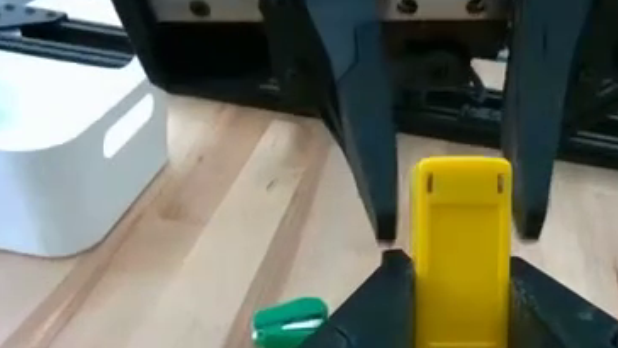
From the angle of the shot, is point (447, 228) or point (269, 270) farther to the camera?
point (269, 270)

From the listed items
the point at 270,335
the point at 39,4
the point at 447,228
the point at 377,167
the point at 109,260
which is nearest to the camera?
the point at 447,228

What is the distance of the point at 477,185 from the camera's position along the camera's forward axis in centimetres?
9.3

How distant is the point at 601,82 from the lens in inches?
5.68

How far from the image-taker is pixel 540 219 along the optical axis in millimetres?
117

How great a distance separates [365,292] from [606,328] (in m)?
0.036

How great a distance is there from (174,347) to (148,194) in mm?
129

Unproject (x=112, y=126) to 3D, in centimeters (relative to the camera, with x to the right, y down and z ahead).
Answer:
(-10.7, -2.6, 32.9)

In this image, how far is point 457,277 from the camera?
0.093 meters

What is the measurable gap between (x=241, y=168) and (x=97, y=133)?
0.392ft

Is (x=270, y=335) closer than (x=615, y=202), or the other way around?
(x=270, y=335)

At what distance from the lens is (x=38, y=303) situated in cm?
31.8

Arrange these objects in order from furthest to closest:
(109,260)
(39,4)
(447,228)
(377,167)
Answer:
(39,4) > (109,260) > (377,167) > (447,228)

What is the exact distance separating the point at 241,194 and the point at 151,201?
0.189ft

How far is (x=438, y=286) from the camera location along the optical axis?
9.3cm

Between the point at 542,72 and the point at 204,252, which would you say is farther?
the point at 204,252

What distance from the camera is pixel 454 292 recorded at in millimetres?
92

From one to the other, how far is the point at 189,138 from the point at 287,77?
30.1 centimetres

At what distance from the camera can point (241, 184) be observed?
40.3 cm

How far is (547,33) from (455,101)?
0.349m

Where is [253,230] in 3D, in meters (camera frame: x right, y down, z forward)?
(-0.034, 0.036, 0.365)

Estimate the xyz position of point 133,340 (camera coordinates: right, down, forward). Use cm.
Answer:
(-8.8, 8.5, 29.8)

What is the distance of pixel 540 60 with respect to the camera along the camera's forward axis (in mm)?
128
